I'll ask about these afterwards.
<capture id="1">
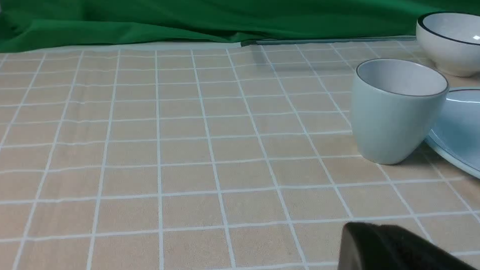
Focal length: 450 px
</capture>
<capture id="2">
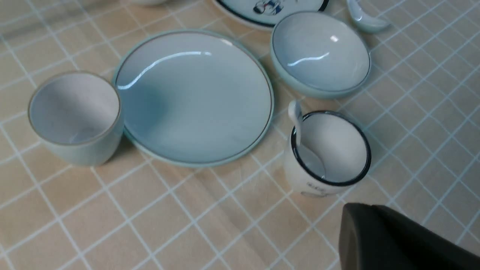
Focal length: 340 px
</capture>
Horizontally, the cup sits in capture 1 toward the right.
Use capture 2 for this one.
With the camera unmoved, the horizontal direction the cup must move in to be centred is right.
